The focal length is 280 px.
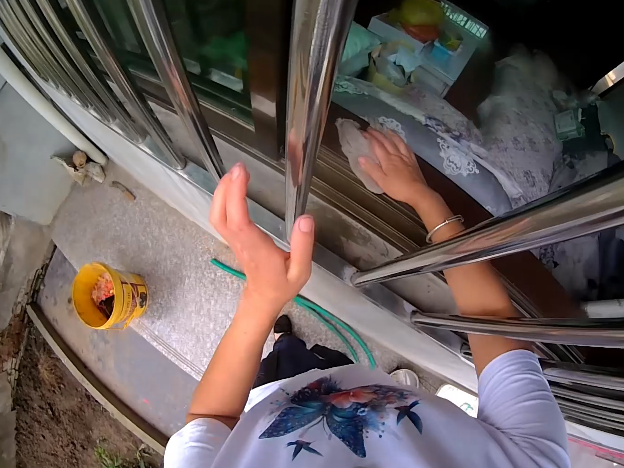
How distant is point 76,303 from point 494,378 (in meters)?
1.575

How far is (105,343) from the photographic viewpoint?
1360 millimetres

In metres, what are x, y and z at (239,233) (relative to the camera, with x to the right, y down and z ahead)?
(-0.058, -0.001, 0.223)

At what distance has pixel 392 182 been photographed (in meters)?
0.432

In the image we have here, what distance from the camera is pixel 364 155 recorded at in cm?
45.8

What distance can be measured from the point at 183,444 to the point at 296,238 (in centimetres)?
27.4

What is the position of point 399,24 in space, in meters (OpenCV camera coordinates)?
(0.545, -1.417, 1.429)

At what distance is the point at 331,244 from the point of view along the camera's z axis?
479 millimetres

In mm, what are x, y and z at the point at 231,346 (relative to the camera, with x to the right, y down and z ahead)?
(-93, 125, 295)

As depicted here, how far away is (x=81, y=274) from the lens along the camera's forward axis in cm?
102.8

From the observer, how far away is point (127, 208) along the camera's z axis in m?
1.522

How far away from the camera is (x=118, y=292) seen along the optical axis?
3.399 feet

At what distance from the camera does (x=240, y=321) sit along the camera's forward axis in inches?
11.59

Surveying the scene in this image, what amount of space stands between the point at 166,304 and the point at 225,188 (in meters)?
1.419

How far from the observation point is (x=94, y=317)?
100.3 centimetres
